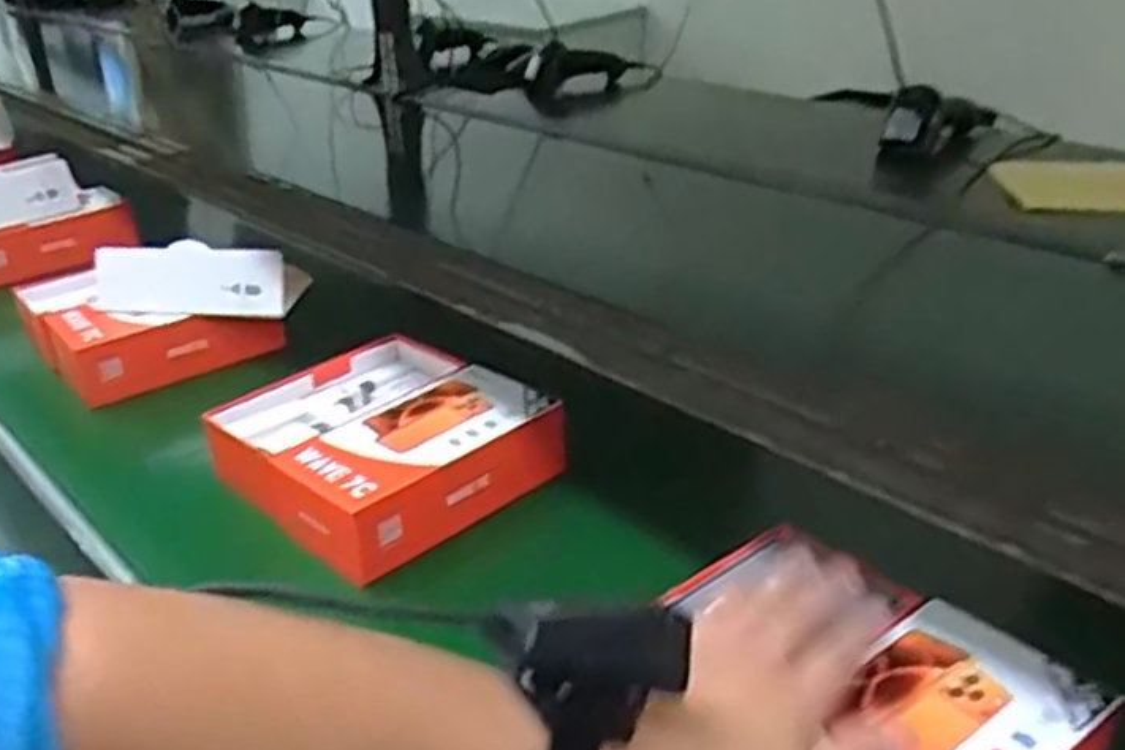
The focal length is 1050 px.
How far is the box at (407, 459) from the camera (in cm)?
74.2
